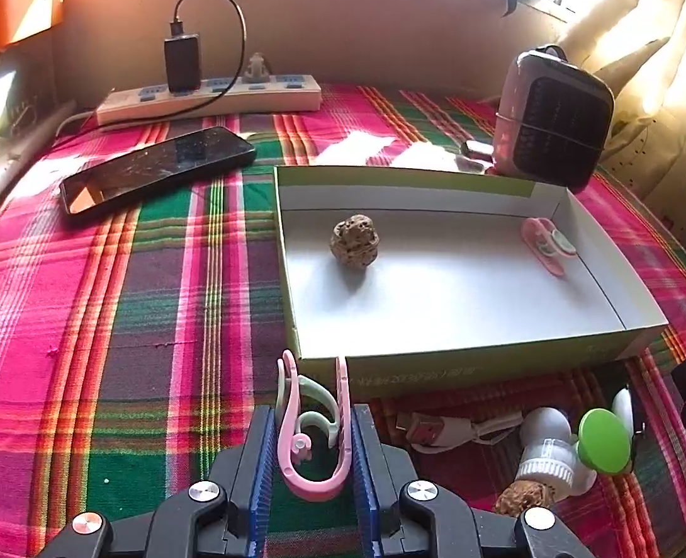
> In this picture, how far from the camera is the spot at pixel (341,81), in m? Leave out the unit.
0.534
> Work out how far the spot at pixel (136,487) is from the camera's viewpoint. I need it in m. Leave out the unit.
0.123
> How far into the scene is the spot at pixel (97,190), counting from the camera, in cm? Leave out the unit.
24.5
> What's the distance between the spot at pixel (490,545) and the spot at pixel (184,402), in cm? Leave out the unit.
13.8
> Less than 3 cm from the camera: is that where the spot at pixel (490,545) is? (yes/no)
no
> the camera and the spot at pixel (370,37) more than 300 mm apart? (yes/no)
yes
